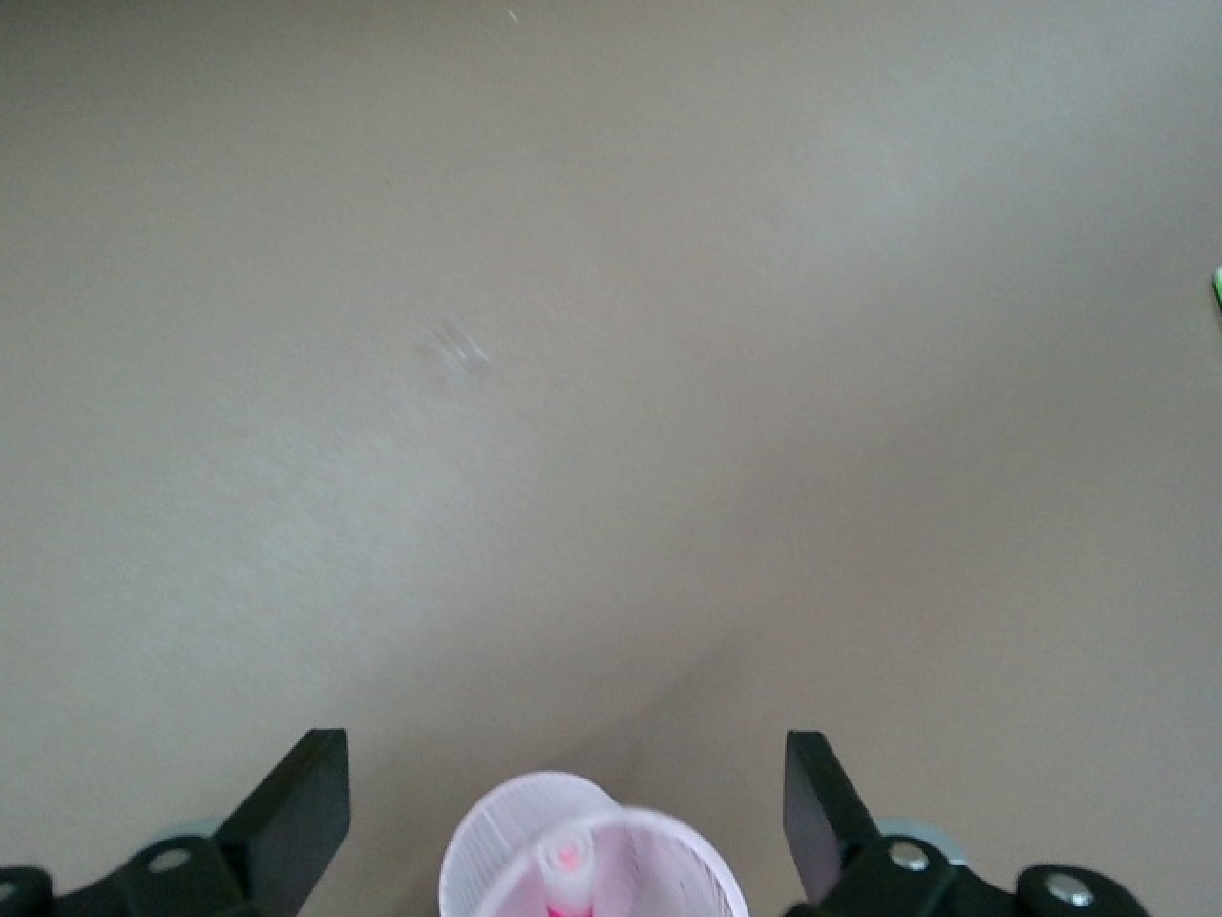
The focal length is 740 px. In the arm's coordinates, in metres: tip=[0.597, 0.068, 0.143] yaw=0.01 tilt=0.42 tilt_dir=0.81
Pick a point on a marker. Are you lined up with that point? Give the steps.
Marker: at (568, 868)
Where the gripper would land: (488, 692)
Error right in the image ≈ 0.018 m
Error up in the image ≈ -0.051 m
Image right, in the arm's axes = (cos(yaw), sin(yaw)) = (cos(0.01), sin(0.01)) = (1.000, 0.010)
Image up, in the arm's axes = (-sin(yaw), cos(yaw)) = (-0.010, 1.000)
Move = error right · image right + error up · image up = 0.018 · (1.000, 0.010) + (-0.051) · (-0.010, 1.000) = (0.019, -0.051) m
Goal = tip + move = (0.597, 0.068) + (0.019, -0.051) = (0.616, 0.017) m
Distance to move = √(0.019² + (-0.051)²) = 0.054 m
Lined up (within 0.02 m)? 0.054 ≥ 0.02, so no
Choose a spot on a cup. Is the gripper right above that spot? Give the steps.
Cup: at (661, 883)
Where the gripper would land: (488, 692)
Error right in the image ≈ 0.048 m
Error up in the image ≈ -0.056 m
Image right, in the arm's axes = (cos(yaw), sin(yaw)) = (cos(0.01), sin(0.01)) = (1.000, 0.010)
Image up, in the arm's axes = (-sin(yaw), cos(yaw)) = (-0.010, 1.000)
Move = error right · image right + error up · image up = 0.048 · (1.000, 0.010) + (-0.056) · (-0.010, 1.000) = (0.049, -0.056) m
Goal = tip + move = (0.597, 0.068) + (0.049, -0.056) = (0.646, 0.012) m
Distance to move = √(0.049² + (-0.056)²) = 0.074 m
Lined up (within 0.02 m)? 0.074 ≥ 0.02, so no
